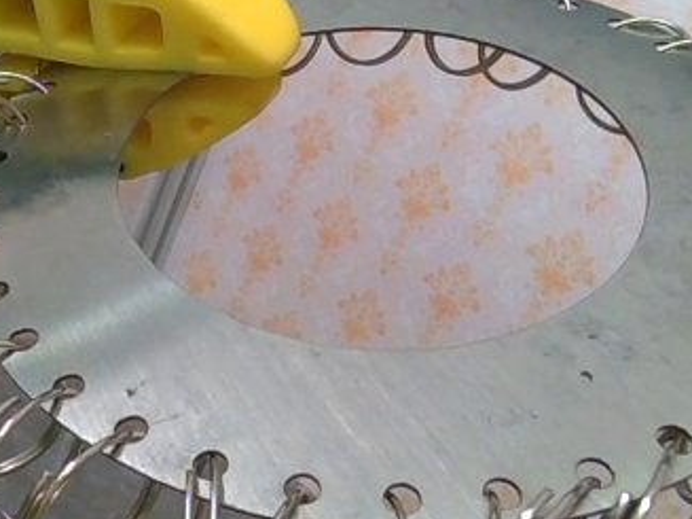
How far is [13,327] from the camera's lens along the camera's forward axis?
0.371 ft

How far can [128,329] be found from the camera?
0.113 m

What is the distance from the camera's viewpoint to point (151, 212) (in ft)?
2.997

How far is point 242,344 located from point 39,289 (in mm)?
33

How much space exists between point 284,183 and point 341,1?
67.2 centimetres

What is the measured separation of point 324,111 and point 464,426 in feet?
2.464

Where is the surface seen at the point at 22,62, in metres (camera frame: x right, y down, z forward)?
(-0.064, -0.039, 0.160)

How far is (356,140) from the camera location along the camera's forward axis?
80.8cm

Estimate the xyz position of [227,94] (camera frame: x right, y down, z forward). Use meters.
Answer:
(-0.024, -0.033, 0.168)

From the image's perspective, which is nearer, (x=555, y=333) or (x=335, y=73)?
(x=555, y=333)

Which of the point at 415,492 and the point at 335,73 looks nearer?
the point at 415,492

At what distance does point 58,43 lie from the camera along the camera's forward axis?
155mm

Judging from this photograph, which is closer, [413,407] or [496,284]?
[413,407]

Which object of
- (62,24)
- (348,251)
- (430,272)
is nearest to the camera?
(62,24)

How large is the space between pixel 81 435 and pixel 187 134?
87 mm

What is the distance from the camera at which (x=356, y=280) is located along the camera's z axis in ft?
2.572

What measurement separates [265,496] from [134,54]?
96 millimetres

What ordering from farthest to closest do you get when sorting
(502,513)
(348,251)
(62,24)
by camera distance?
1. (348,251)
2. (62,24)
3. (502,513)

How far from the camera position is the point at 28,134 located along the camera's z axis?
147 mm

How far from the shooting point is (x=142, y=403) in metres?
0.104

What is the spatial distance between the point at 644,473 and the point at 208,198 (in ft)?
2.768

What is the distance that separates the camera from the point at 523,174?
2.303 feet

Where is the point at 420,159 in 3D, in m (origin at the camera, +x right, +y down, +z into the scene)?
(0.063, -0.088, 0.762)
